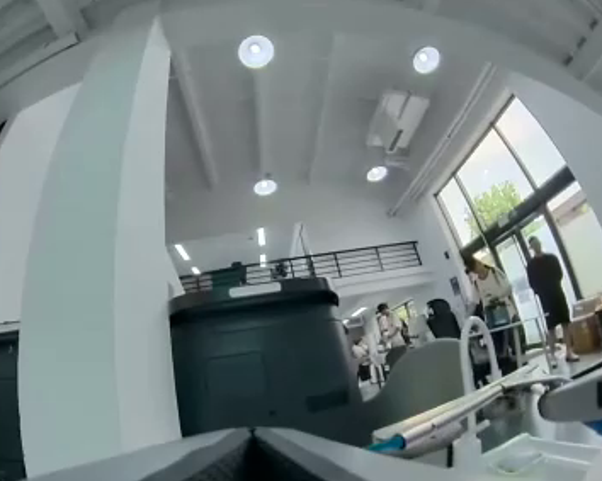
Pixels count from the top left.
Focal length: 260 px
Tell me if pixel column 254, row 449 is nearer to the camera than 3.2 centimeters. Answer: No.
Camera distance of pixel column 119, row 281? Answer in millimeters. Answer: 331
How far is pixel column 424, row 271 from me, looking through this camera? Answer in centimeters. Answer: 686.7
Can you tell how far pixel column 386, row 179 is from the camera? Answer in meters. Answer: 7.422
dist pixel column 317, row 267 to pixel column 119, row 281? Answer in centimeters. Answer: 631.5
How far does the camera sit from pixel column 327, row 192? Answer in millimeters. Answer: 7062
